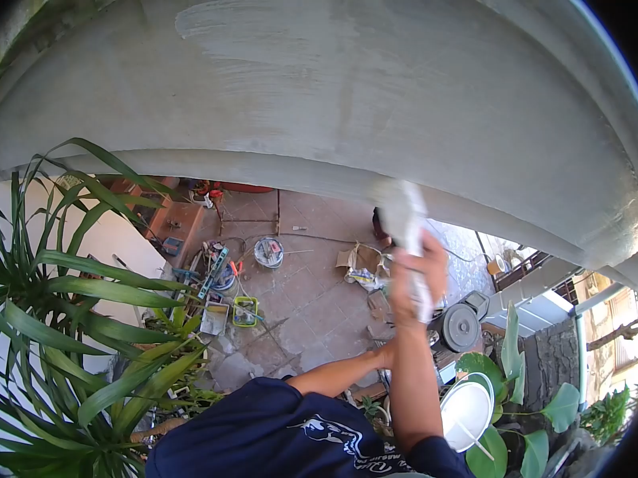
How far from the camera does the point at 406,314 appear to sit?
29.1 centimetres

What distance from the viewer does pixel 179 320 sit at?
59.45 inches

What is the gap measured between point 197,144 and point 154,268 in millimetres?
2236

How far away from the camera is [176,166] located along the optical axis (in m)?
0.328

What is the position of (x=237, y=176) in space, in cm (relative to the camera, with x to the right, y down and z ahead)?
(-12.4, -9.7, 35.2)

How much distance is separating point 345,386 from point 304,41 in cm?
53.7

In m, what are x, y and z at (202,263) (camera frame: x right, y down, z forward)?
(-1.245, 0.261, 2.414)

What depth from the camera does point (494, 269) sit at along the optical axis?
298.4 cm

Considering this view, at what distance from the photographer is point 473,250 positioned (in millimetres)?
3181

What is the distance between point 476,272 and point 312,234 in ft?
7.852

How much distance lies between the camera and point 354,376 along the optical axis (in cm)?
43.8

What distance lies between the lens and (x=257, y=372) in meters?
2.089

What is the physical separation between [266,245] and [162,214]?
1.393m

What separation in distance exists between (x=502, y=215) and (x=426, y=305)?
20.0 centimetres

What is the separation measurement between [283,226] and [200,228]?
1.011 meters

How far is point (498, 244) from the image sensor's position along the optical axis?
11.203 feet

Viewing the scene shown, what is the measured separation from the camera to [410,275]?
0.904 ft

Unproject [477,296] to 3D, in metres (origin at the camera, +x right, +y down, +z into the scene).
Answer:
(1.460, 0.502, 1.846)
